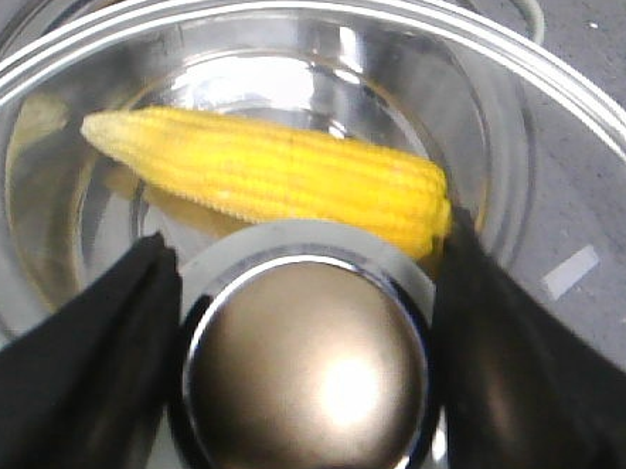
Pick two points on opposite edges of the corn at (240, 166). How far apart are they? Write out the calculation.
Actual size: about 14.9 cm
Edge pixels: (82, 132), (449, 212)
Size in pixels = sqrt((449 - 82)^2 + (212 - 132)^2) = 376 px
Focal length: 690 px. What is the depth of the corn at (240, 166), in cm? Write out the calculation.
Distance from the camera = focal length * actual size / size in pixels = 690 * 14.9 / 376 = 27.3 cm
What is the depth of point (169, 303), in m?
0.11
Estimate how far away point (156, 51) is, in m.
0.32
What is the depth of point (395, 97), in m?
0.35
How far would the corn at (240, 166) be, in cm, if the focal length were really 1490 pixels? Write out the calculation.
Distance from the camera = focal length * actual size / size in pixels = 1490 * 14.9 / 376 = 59.0 cm
